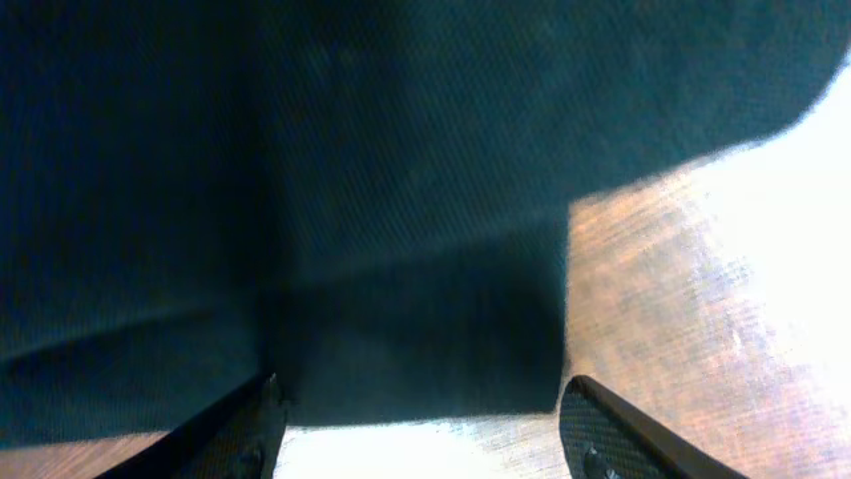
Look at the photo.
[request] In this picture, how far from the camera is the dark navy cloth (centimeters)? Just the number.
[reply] 8.2
